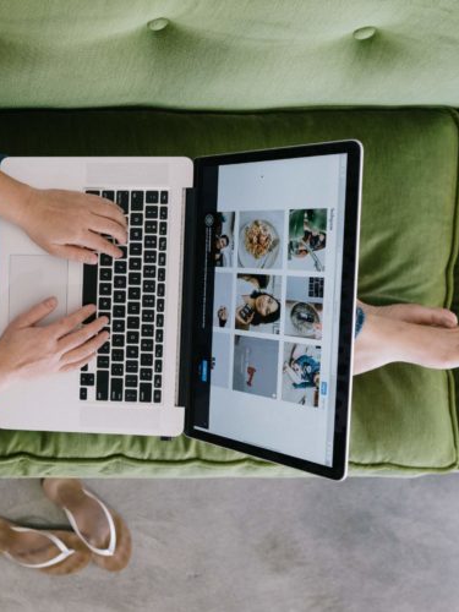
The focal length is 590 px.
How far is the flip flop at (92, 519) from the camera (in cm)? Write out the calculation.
Opposite edges: (57, 478), (122, 569)
Actual size ≈ 24.9 cm
Apparent size = √((122 - 57)² + (569 - 478)²) = 112 px
Depth = focal length · actual size / apparent size = 590 · 24.9 / 112 = 131.2 cm
